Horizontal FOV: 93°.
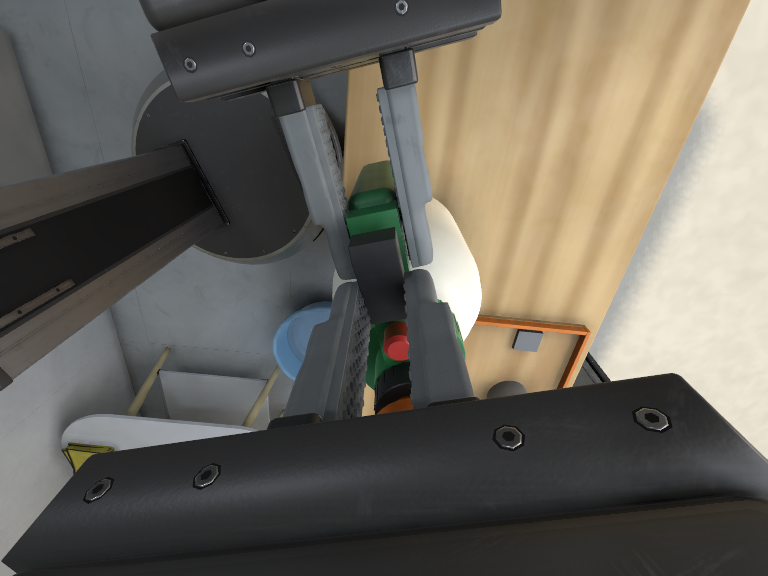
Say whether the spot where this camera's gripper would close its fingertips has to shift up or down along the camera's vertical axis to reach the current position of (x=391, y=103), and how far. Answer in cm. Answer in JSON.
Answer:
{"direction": "up", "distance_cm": 7.2}

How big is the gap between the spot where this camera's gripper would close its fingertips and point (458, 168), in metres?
0.252

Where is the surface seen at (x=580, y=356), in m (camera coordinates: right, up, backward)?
(0.253, -0.088, -0.466)

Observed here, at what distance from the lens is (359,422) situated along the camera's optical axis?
0.065 metres

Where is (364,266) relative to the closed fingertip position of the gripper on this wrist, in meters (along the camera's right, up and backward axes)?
(-0.009, 0.012, 0.017)

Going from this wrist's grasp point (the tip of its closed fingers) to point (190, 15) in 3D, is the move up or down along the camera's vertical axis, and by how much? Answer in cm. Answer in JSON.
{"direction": "up", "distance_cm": 8.9}

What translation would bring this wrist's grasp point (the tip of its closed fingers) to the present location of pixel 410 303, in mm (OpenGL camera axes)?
(8, -2, 29)

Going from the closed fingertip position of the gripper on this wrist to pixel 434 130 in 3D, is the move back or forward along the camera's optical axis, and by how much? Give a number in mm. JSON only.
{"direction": "forward", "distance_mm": 192}

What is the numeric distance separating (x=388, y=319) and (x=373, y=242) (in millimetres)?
37

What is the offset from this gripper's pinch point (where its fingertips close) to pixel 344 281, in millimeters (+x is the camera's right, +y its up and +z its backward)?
(-30, 8, -106)

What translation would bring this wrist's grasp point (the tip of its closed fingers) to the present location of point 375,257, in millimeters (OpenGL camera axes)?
(-4, 15, 19)

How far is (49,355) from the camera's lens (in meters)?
1.190

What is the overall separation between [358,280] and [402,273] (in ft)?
0.056

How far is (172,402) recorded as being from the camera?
150.4cm

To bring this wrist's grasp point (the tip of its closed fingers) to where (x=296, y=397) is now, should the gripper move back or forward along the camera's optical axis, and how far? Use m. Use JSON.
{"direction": "back", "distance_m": 0.060}

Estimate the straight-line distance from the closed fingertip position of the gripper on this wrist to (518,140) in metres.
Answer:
0.275

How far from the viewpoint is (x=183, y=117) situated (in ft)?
2.886

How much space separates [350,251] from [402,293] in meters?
0.027

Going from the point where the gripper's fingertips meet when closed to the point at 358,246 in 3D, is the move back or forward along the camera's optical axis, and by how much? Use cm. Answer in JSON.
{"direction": "back", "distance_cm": 1.9}

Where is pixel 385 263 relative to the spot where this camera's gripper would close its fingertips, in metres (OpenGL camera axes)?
(-0.001, 0.013, 0.018)
